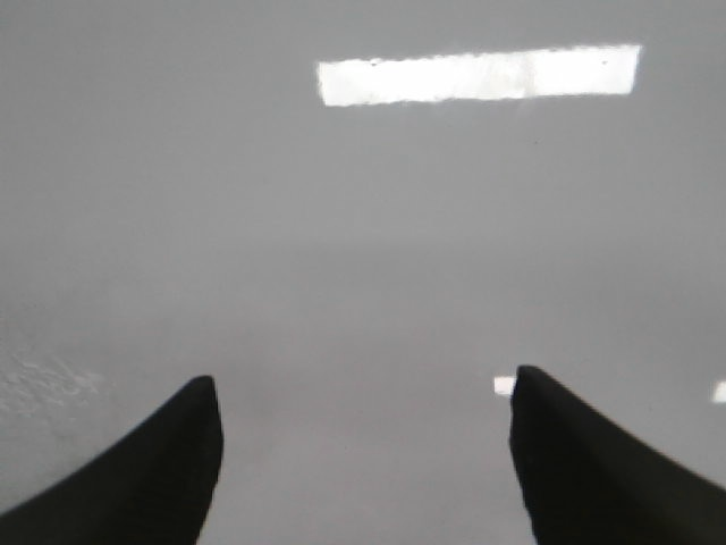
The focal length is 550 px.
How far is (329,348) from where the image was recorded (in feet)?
1.012

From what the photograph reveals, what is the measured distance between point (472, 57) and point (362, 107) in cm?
6.9

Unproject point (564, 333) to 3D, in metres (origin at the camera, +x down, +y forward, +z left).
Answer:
(0.039, 0.298, -0.105)

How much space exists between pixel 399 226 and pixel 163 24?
0.189 meters

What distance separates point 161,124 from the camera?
1.088 ft

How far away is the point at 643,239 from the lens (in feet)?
0.981

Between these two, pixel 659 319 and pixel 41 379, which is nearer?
pixel 659 319

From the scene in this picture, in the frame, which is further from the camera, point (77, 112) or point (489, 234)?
point (77, 112)

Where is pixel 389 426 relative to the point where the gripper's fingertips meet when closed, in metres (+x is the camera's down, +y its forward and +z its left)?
(0.058, 0.184, -0.011)

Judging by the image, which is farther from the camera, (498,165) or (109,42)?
(109,42)

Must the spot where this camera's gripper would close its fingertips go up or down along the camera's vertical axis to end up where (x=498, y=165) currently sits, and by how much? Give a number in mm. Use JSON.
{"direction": "up", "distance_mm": 85}

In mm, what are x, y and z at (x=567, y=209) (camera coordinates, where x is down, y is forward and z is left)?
(-28, 304, -109)

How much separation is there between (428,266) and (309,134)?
0.338ft

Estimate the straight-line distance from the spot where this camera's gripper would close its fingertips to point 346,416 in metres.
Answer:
0.194

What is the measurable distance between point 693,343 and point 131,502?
0.296 metres

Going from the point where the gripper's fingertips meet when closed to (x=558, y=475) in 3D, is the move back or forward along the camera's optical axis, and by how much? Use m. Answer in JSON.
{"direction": "back", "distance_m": 0.024}

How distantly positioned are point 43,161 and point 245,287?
147 mm

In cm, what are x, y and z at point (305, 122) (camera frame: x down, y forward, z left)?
(-8.1, 32.4, 3.6)

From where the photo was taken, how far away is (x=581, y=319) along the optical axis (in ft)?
0.976

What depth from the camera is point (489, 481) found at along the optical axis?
294 mm

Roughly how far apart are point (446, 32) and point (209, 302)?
0.676 ft

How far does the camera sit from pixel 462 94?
1.040ft

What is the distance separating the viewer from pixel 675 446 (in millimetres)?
287

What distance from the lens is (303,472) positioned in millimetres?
303

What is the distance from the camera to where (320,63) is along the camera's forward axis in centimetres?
32.7
